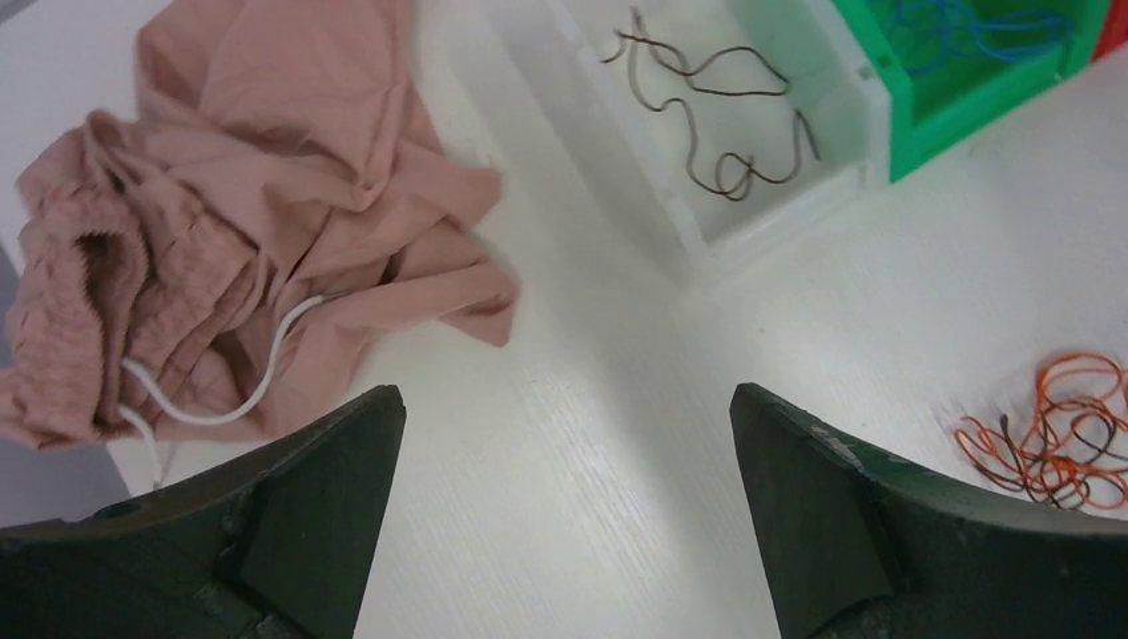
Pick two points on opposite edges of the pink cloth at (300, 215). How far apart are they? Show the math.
Real size ≈ 24.8 cm
Edge pixels: (26, 226), (488, 209)
Apparent size = √((488 - 26)² + (226 - 209)²) = 462 px
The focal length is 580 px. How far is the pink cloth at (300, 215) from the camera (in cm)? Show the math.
Distance = focal length × real size / apparent size = 580 × 24.8 / 462 = 31.1 cm
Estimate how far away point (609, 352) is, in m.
0.37
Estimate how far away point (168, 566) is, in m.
0.06
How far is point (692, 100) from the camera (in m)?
0.36
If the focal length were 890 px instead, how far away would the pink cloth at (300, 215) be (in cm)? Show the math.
Distance = focal length × real size / apparent size = 890 × 24.8 / 462 = 47.8 cm
